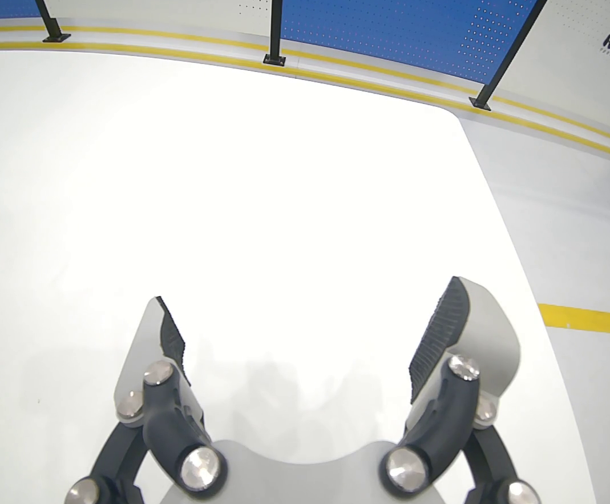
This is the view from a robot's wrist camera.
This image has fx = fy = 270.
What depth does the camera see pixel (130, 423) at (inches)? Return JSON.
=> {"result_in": 2.9}
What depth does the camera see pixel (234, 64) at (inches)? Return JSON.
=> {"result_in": 58.2}
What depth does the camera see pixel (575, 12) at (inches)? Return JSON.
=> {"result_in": 55.2}
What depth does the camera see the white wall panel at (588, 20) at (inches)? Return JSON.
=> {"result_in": 55.6}
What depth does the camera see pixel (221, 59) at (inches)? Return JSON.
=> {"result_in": 58.1}
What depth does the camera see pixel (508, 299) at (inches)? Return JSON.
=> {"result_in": 9.6}
